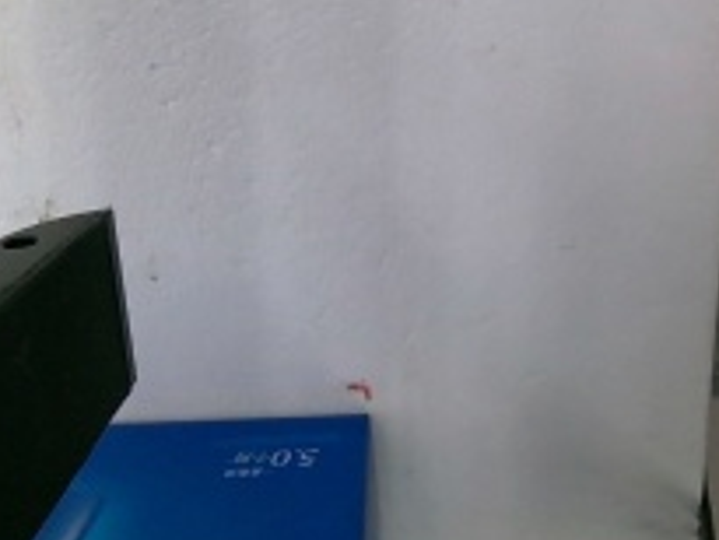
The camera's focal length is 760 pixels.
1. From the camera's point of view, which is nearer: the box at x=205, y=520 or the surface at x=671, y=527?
Closer: the box at x=205, y=520
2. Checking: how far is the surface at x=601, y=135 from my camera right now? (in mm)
It's 274 mm away.
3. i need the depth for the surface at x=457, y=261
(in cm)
Around 29.5 cm.
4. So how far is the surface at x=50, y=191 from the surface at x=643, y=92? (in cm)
22.2 cm or so.
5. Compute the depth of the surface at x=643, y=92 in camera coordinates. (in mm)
Close to 268 mm.
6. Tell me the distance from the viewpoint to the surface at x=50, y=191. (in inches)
Somewhere near 11.5 in.
